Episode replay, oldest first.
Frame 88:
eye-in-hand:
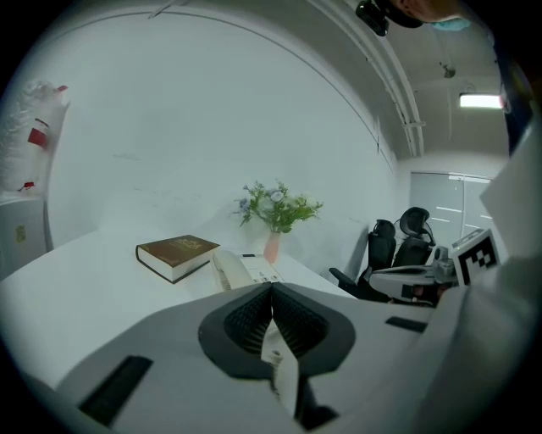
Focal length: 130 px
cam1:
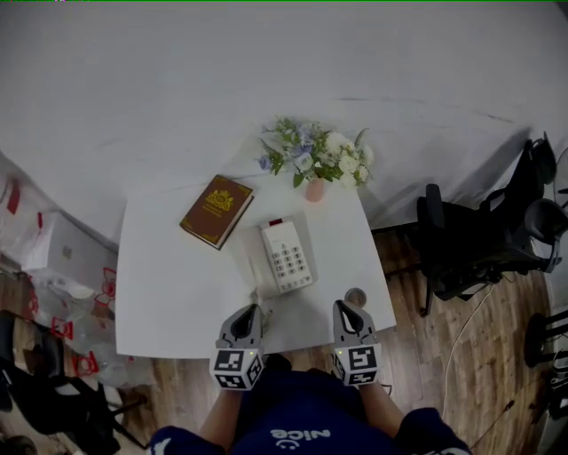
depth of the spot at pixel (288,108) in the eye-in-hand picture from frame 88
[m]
Approx. 0.590 m.

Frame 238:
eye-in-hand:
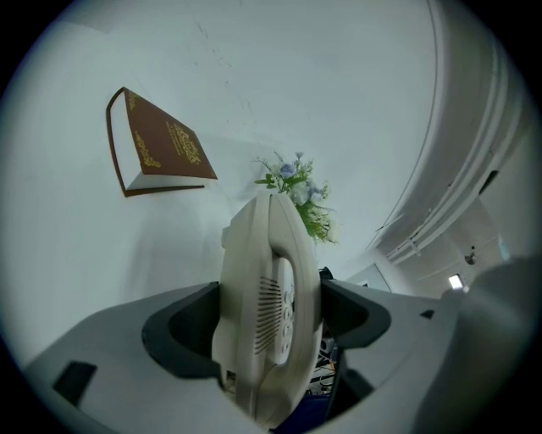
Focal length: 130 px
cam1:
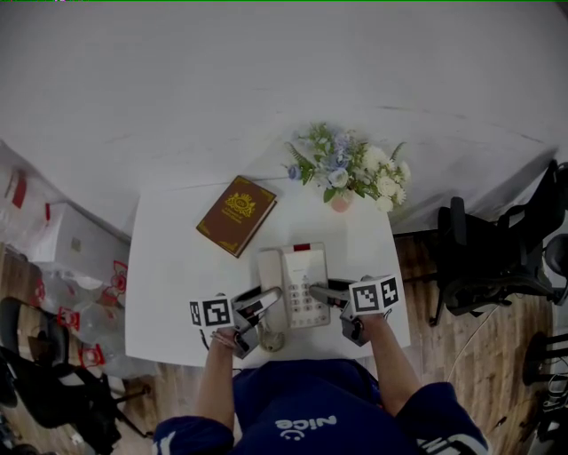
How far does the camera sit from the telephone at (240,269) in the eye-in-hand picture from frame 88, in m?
Approx. 0.245 m.

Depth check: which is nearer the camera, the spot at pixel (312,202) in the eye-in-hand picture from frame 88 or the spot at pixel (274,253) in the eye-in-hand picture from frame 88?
The spot at pixel (312,202) in the eye-in-hand picture from frame 88.

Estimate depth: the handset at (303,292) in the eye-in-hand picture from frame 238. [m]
Approx. 0.088 m.

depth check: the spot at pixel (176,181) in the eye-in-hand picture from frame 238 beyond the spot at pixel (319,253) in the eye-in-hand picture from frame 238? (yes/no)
No.

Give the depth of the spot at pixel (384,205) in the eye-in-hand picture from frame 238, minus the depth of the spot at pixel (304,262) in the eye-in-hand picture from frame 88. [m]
0.154 m.

